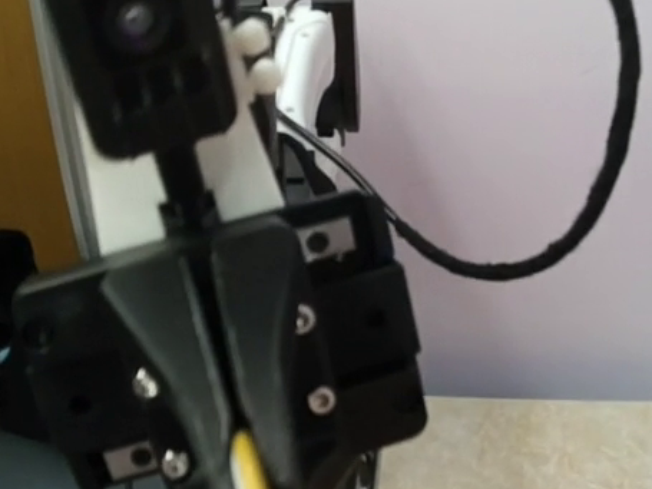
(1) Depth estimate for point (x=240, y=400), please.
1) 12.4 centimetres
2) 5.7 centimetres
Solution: 1) 12.4 centimetres
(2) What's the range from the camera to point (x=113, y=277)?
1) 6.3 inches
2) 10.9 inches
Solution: 1) 6.3 inches
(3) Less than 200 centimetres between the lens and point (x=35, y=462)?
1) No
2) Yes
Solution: 2) Yes
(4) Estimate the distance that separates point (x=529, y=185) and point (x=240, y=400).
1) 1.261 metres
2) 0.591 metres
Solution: 2) 0.591 metres
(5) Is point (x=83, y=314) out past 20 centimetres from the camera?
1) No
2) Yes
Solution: 1) No
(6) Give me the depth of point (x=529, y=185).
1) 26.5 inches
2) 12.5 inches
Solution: 1) 26.5 inches
